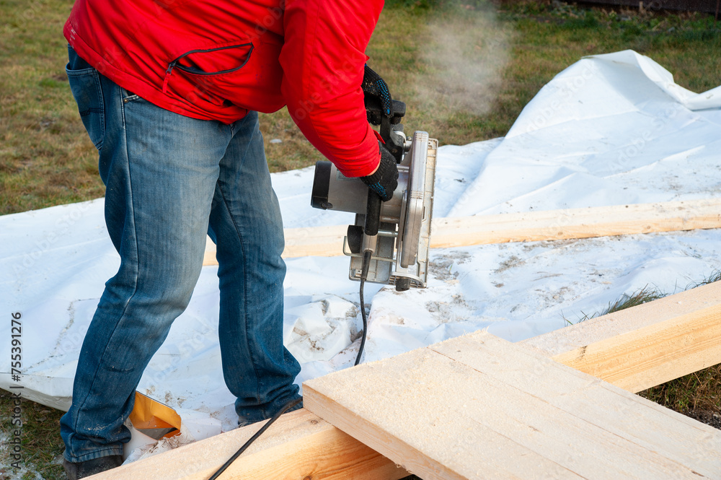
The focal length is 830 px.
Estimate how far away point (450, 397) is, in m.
1.588
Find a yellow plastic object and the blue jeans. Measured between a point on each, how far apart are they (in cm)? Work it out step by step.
Yellow plastic object: at (154, 416), depth ≈ 186.5 cm
Blue jeans: at (170, 250), depth ≈ 167.7 cm
Difference across the image ≈ 38.1 cm
Depth difference = 186.5 − 167.7 = 18.8 cm
Straight-line distance = √(difference across the image² + depth difference²) = √(38.1² + 18.8²) = 42.5 cm
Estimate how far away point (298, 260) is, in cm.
270.5
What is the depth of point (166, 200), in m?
1.653
